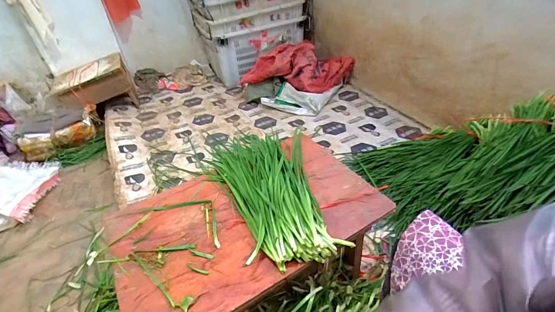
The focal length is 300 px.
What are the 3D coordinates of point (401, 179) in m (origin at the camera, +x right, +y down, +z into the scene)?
(0.487, 0.093, 1.191)

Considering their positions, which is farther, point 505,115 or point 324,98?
point 324,98

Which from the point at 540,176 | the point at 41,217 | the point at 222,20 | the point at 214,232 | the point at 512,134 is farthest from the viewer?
the point at 222,20

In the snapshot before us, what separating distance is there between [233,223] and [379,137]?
1.11 meters

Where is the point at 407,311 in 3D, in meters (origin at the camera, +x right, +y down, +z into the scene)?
(0.146, 0.175, 0.341)

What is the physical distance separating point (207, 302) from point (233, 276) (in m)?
0.07

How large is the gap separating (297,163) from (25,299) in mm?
1074

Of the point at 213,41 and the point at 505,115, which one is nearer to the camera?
the point at 505,115

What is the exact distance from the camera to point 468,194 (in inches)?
37.10

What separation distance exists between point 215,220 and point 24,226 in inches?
47.40

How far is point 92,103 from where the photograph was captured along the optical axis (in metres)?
1.99

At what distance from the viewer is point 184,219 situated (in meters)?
0.72

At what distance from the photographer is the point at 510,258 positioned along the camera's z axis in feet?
0.99

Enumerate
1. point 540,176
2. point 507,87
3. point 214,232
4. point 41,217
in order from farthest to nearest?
point 41,217 > point 507,87 > point 540,176 > point 214,232

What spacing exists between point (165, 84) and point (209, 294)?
2223 mm

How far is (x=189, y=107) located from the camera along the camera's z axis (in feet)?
7.06

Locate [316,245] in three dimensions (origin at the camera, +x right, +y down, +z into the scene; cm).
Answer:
(7.7, 17.8, 60.0)

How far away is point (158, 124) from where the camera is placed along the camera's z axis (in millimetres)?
1920

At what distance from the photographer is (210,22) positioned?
84.90 inches

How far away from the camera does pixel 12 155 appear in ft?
6.33

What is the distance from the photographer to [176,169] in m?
1.50

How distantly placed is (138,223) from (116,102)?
1737 millimetres

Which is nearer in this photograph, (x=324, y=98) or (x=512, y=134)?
(x=512, y=134)
